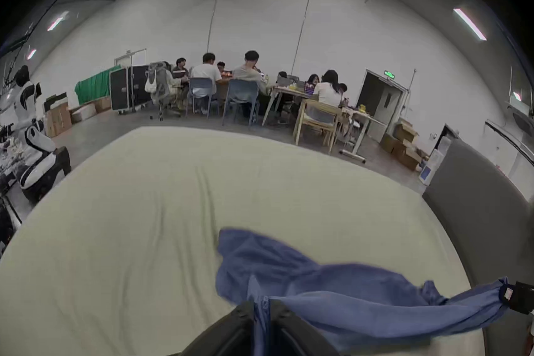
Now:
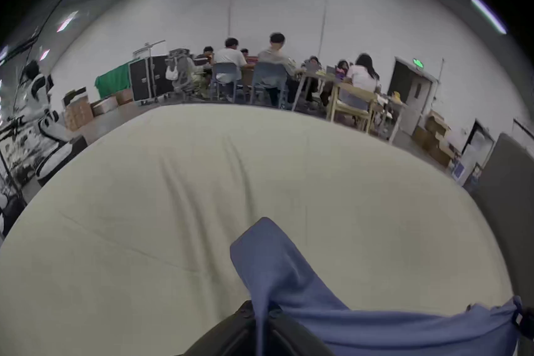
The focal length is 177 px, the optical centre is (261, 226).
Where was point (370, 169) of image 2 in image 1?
[308, 185]
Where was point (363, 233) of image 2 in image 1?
[287, 232]
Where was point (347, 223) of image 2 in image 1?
[276, 226]
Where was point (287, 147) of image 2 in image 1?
[243, 172]
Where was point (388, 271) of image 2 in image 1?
[303, 256]
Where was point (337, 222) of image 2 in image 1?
[270, 226]
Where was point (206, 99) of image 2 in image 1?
[181, 111]
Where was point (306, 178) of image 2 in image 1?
[253, 197]
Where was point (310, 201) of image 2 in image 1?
[252, 213]
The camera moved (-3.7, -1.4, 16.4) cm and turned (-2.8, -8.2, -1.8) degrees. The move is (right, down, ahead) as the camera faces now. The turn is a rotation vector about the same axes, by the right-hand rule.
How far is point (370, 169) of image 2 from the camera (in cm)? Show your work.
In image 1: (308, 185)
Lens distortion: too large to triangulate
Depth by eye ≈ 40.2 cm
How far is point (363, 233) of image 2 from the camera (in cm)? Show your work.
In image 1: (287, 232)
Lens distortion: too large to triangulate
Depth by eye ≈ 25.4 cm
